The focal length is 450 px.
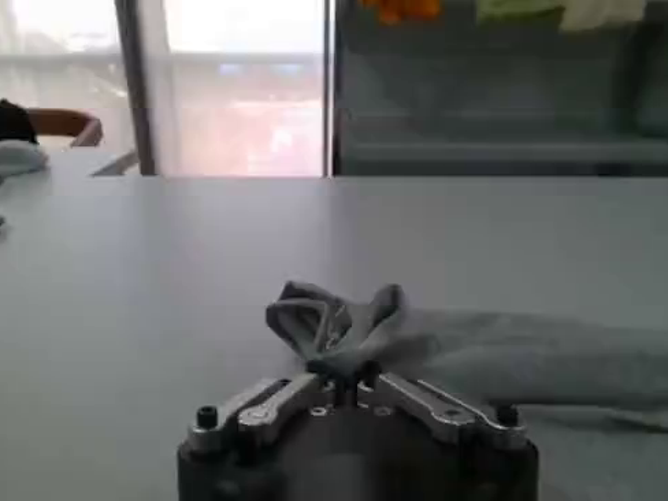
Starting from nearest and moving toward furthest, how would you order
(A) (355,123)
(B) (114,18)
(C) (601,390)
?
(C) (601,390) < (A) (355,123) < (B) (114,18)

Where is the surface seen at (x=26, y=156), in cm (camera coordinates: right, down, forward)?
(-43.2, -13.2, 61.4)

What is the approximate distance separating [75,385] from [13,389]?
3.0cm

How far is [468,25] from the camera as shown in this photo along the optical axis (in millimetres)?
1369

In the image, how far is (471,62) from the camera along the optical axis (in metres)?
1.42

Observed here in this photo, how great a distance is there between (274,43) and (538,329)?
154.9 cm

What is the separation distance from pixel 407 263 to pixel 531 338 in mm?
121

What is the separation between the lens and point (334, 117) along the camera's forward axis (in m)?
1.01

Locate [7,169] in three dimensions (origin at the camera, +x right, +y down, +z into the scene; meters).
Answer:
(-0.442, -0.110, 0.590)

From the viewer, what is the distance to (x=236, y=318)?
279mm

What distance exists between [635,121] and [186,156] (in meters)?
1.53

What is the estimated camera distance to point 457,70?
142.7cm

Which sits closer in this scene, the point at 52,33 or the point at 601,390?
the point at 601,390

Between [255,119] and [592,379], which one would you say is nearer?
[592,379]

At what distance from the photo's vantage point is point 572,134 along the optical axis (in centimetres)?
126.9

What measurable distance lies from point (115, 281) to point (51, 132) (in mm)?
1535

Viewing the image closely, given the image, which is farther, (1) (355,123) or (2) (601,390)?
(1) (355,123)

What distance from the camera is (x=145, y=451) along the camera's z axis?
0.18 m

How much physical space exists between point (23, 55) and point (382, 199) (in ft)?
5.70

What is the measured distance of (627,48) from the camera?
1.41 meters

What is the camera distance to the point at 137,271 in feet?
1.10

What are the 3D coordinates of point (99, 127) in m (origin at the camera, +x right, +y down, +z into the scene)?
(-0.745, -0.388, 1.399)

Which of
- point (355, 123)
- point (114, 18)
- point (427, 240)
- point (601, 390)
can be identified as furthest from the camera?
point (114, 18)
